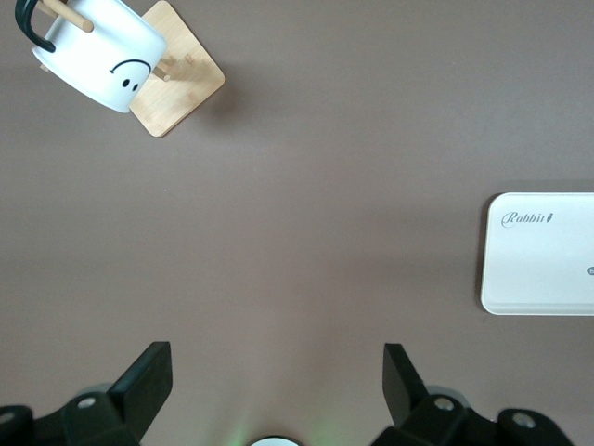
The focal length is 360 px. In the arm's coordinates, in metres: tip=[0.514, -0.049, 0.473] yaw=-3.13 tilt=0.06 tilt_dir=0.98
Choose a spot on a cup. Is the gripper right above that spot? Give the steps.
Cup: pixel (108, 62)
Going straight down, the gripper lands at: (302, 225)
Gap right in the picture ~ -0.166 m
Gap up in the picture ~ 0.191 m
Picture right, in the arm's axes = (cos(yaw), sin(yaw)) = (cos(-3.13), sin(-3.13)) = (-1.000, -0.012)
Picture up, in the arm's axes = (-sin(yaw), cos(yaw)) = (0.012, -1.000)
Move = gap right * picture right + gap up * picture up = -0.166 * (-1.000, -0.012) + 0.191 * (0.012, -1.000) = (0.168, -0.189) m
Goal = tip + move = (0.514, -0.049) + (0.168, -0.189) = (0.682, -0.238) m
Distance to move = sqrt(0.168**2 + (-0.189)**2) = 0.253 m
Lined up (within 0.02 m)? 0.253 >= 0.02, so no
